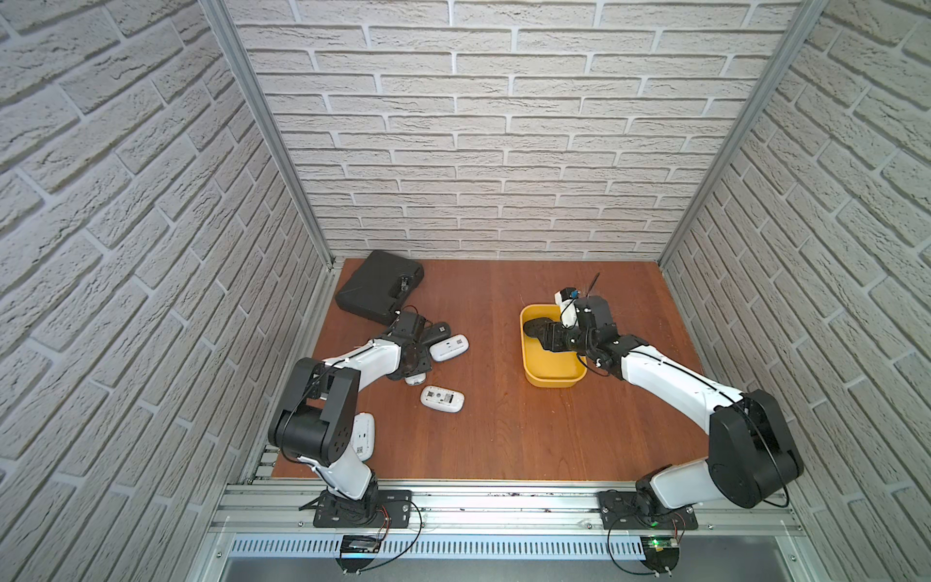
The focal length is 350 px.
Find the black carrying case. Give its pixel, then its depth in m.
(376, 290), 1.070 m
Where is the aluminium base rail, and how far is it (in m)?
(502, 521), 0.765 m
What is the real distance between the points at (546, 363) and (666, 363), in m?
0.400
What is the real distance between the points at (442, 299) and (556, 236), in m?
0.442
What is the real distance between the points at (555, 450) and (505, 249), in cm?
67.1
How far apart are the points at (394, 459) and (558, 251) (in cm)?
83.7
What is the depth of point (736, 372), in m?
0.918
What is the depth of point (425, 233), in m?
1.182
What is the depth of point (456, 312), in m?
1.086
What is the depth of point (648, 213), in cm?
112.0
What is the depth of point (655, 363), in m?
0.577
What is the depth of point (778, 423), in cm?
45.3
